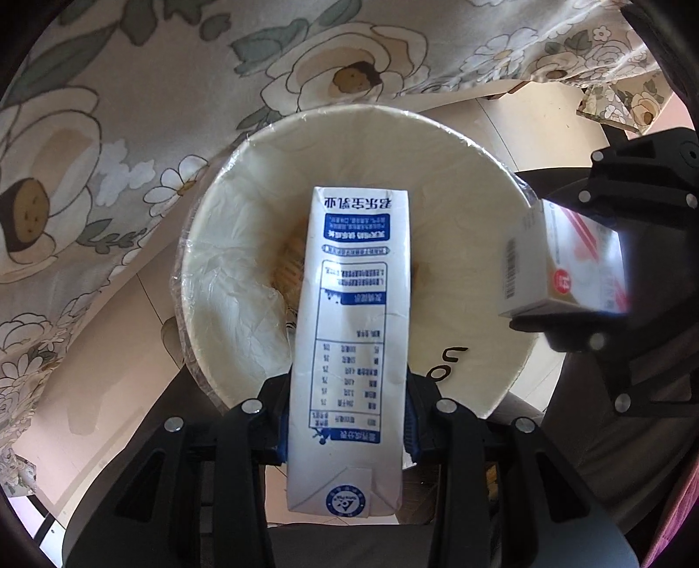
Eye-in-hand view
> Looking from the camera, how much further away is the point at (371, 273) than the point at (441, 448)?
roughly 23 mm
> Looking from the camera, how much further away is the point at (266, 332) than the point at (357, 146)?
roughly 79 mm
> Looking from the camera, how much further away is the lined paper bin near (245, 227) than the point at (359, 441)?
roughly 121 mm
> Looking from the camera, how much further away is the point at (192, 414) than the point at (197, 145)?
roughly 107 mm
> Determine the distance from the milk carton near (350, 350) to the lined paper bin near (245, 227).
roughly 156 mm
